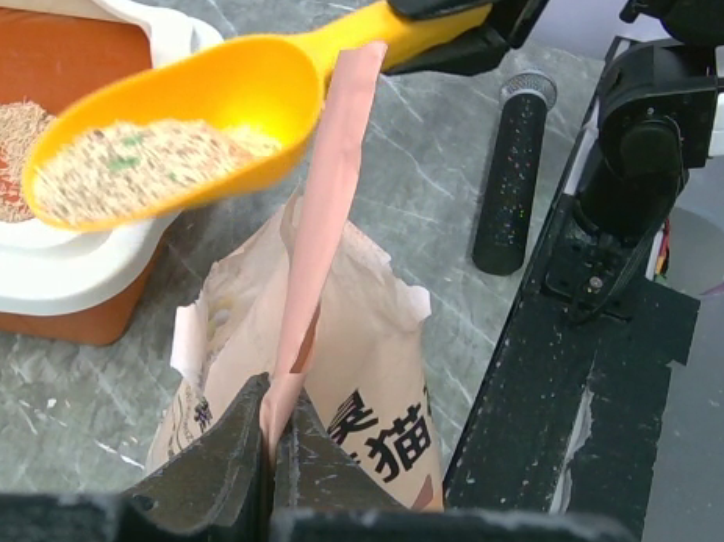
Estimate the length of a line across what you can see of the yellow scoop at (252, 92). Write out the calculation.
Physical size ~ 6.0 cm
Edge pixels: (233, 39), (283, 175)
Apparent size = sqrt((283 - 233)**2 + (175 - 39)**2) = 145 px
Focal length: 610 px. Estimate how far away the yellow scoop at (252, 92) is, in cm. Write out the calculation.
Distance from the camera = focal length * physical size / apparent size = 610 * 6.0 / 145 = 25.2 cm
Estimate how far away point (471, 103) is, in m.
0.605
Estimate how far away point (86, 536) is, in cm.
3.3
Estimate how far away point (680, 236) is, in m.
0.505
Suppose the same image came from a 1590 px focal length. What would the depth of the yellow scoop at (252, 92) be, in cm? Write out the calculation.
Distance from the camera = focal length * physical size / apparent size = 1590 * 6.0 / 145 = 65.8 cm
